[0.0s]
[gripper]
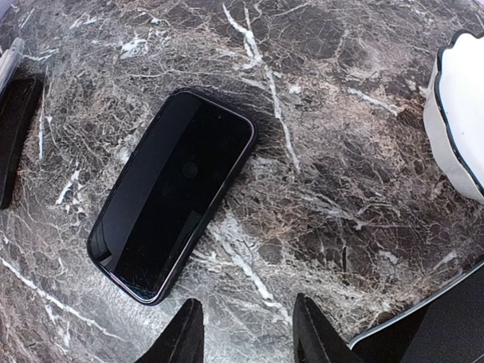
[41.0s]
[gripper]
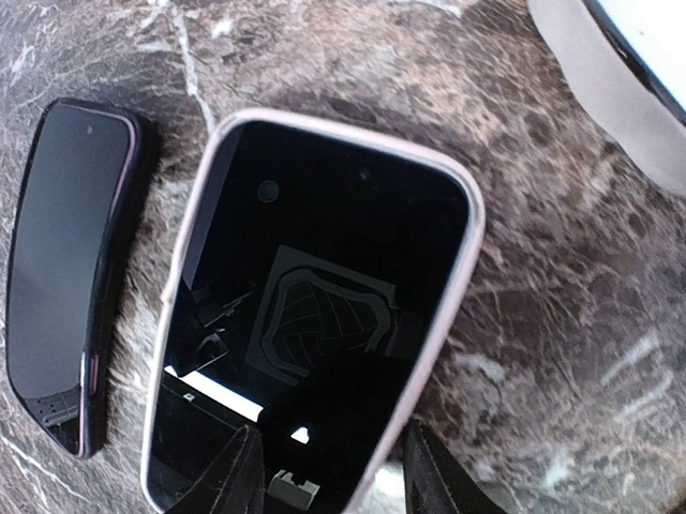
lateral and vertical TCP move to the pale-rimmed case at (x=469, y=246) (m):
0.03 right; 0.05 up
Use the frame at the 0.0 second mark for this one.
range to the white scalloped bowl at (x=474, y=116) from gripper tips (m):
0.20
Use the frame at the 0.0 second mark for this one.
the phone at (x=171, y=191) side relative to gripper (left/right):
left
